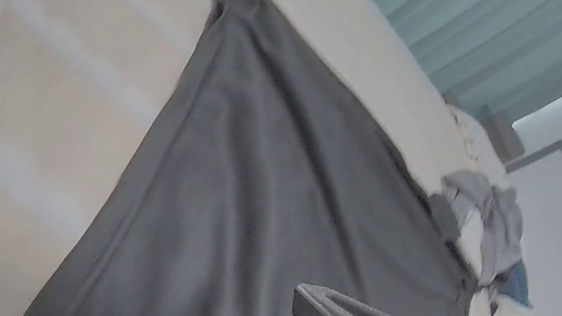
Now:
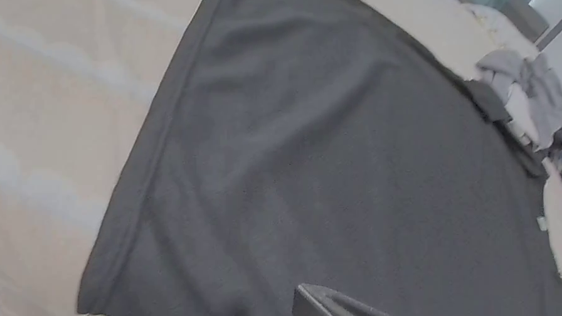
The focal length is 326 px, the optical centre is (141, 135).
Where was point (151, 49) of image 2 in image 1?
[25, 93]
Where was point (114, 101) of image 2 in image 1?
out of view
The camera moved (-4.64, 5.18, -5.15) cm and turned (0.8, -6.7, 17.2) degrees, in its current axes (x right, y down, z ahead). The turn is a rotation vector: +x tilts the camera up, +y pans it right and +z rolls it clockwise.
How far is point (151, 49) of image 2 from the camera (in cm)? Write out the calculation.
Match in image 1: (25, 93)
Lens distortion: small
Corrected for the turn = (25, 93) rotated by (-0.8, 6.7, -17.2) degrees = (60, 128)
Disparity in x = 60 − 151 = -91 px
Pixels from centre = 60 − 141 = -81 px
Depth = (focal length × move right − pixels from centre × move ahead) ÷ disparity = (326 × (-4.64) − (-81) × (-5.15)) ÷ (-91) = (-1512.64 − 417.15) ÷ (-91) = -1929.79 ÷ (-91) = 21.2 cm
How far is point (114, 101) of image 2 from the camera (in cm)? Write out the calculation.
Match in image 1: out of view, so can't triangulate
Depth ≈ 17.2 cm
